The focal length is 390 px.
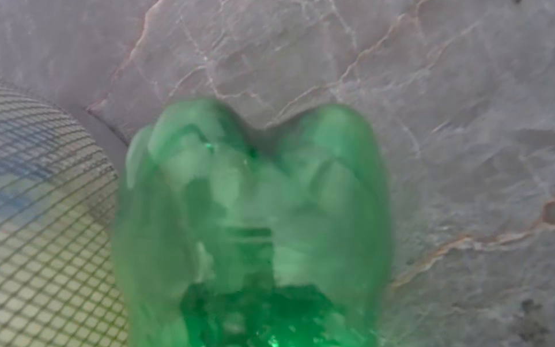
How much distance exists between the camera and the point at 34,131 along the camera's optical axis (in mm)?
121

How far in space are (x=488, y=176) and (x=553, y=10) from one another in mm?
37

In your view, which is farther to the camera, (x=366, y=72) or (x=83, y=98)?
(x=83, y=98)

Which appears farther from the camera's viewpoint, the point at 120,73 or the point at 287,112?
the point at 120,73

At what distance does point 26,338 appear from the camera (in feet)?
0.273

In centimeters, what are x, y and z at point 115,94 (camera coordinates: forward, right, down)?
(16.3, -6.7, -3.0)

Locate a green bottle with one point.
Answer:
(254, 257)

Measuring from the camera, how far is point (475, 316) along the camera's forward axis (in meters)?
0.095

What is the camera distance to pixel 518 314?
9.1cm

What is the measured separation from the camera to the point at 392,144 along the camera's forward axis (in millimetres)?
109

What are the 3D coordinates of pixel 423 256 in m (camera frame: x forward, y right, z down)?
(0.102, 0.039, 0.021)

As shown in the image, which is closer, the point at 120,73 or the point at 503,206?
the point at 503,206

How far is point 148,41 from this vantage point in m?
0.155

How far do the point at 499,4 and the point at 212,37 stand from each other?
86mm

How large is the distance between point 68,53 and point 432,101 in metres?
0.157

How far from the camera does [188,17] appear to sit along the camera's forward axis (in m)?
0.146

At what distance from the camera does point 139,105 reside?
15.6 cm

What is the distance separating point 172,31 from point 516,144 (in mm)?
118
